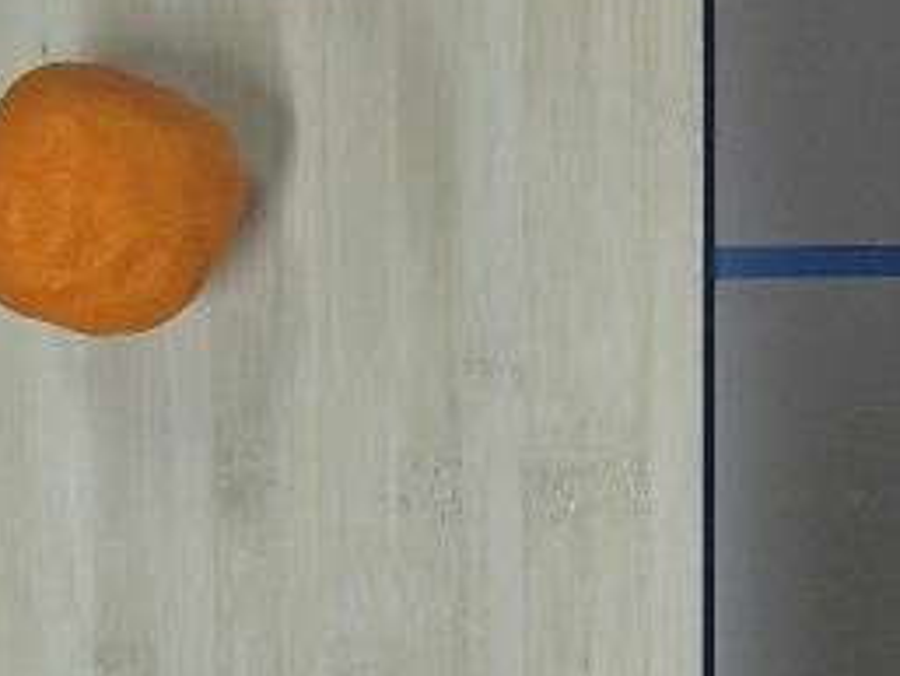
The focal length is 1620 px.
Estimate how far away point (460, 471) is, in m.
0.50
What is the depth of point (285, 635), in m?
0.51
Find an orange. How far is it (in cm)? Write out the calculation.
Position in the image: (96, 197)
Edges: (48, 324), (151, 82)
Span in pixels = √((151 - 48)² + (324 - 82)²) = 263 px
True span ≈ 7.1 cm
Distance from the camera = focal length · true span / span in pixels = 1620 · 7.1 / 263 = 43.7 cm
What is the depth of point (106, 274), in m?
0.43
